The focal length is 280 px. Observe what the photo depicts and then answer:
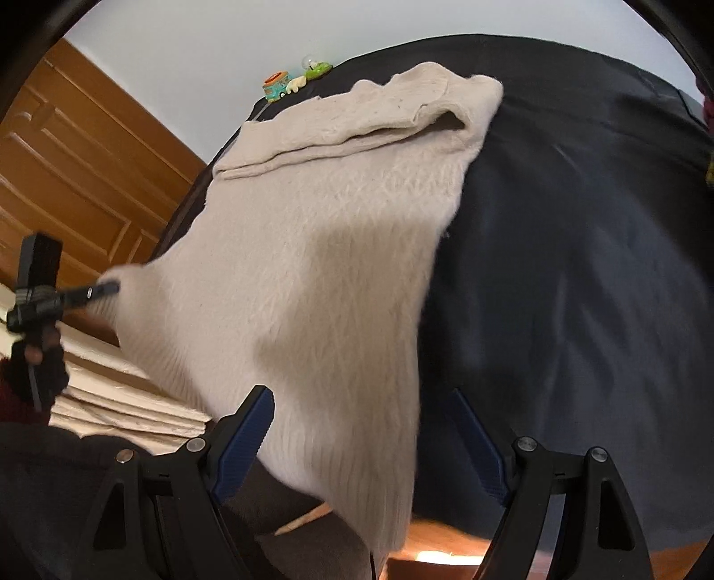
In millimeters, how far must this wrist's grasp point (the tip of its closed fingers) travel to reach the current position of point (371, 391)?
26

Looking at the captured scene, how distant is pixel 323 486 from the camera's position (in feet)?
0.500

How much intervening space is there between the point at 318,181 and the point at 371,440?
22.9 cm

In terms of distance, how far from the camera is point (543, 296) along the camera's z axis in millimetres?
141

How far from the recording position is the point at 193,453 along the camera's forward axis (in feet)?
0.218

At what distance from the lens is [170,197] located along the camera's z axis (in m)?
0.906

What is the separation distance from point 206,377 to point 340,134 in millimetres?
268

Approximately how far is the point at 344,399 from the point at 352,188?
6.65 inches

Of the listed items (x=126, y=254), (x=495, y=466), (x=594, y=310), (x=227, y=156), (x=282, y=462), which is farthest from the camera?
(x=126, y=254)

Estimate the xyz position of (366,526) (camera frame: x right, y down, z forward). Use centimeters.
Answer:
(0.4, 13.5, 13.0)

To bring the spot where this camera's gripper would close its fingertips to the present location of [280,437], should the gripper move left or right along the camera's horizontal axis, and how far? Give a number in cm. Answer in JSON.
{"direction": "left", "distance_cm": 5.6}

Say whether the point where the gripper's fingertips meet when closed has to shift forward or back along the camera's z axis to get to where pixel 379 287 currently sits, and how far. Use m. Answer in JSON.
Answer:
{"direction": "forward", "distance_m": 0.044}

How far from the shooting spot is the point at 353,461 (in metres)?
0.145

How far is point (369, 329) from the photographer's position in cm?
16.5

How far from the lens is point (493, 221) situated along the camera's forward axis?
0.170 metres

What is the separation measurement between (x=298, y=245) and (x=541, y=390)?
0.208m

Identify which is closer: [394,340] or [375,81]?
[394,340]

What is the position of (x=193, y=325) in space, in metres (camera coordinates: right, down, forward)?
(-0.175, 0.021, 0.255)

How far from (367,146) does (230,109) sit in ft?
2.883

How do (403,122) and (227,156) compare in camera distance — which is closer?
(403,122)

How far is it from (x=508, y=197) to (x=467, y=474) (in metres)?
0.188

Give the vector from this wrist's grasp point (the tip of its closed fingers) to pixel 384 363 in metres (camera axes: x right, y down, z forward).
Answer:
(0.013, -0.004, 0.024)

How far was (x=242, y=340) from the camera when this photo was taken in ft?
0.698

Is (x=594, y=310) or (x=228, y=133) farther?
(x=228, y=133)

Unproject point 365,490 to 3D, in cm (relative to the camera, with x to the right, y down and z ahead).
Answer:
(0.4, 10.9, 13.7)

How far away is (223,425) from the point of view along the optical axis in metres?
0.082

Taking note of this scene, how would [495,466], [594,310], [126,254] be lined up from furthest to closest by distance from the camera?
1. [126,254]
2. [594,310]
3. [495,466]
